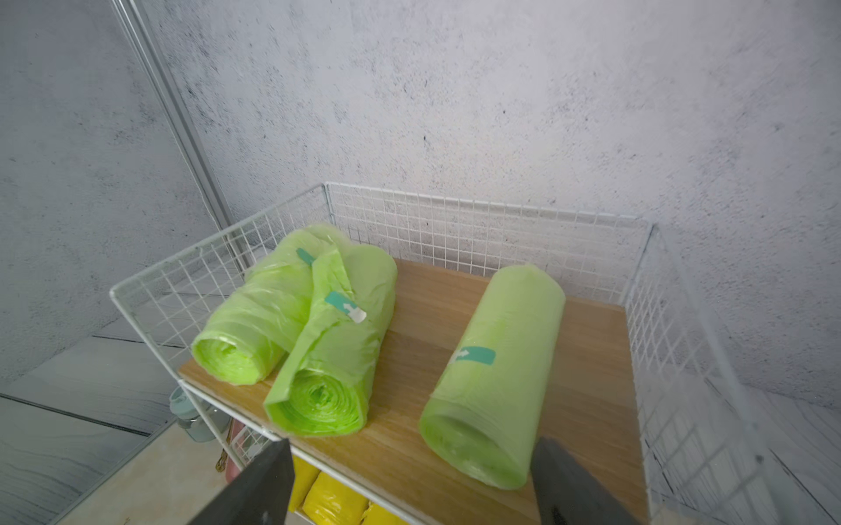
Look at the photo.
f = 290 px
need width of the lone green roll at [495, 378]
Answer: I'd put it at 53 millimeters.
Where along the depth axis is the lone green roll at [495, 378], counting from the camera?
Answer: I'd estimate 145 millimeters.
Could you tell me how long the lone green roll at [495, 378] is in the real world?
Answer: 126 millimeters end to end.
